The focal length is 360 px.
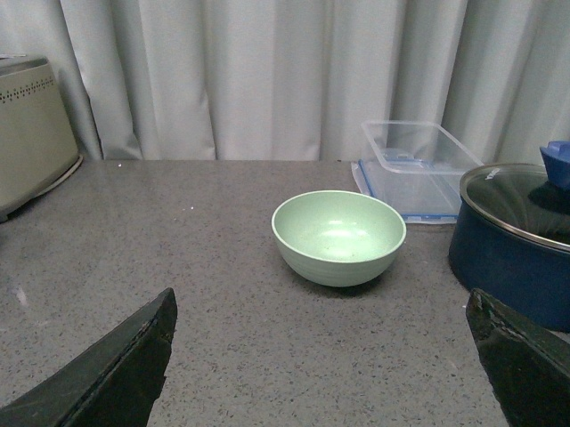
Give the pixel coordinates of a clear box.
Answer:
(419,156)

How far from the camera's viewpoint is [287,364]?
29.2cm

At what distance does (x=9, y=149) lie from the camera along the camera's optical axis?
1.577 ft

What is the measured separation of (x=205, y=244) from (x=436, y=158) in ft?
1.376

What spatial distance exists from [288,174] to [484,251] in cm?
35.0

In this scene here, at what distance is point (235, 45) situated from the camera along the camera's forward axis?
0.562m

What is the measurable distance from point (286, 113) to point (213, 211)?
232 mm

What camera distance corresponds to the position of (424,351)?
30.1 centimetres

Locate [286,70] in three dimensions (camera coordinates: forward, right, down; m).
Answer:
(0.581, 0.002, -0.243)

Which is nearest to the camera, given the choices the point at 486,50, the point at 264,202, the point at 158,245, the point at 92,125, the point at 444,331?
the point at 444,331

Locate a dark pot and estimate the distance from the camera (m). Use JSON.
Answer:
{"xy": [512, 241], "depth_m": 0.300}

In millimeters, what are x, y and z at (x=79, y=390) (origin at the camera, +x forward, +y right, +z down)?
(63, -37, 31)

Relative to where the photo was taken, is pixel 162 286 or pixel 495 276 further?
pixel 162 286

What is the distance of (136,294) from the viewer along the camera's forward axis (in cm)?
36.5

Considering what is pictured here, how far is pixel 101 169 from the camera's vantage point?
638mm

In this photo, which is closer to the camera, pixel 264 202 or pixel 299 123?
pixel 264 202

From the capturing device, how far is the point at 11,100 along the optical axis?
0.483 m

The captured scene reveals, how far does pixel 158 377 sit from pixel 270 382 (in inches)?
8.27

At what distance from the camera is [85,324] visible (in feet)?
1.084
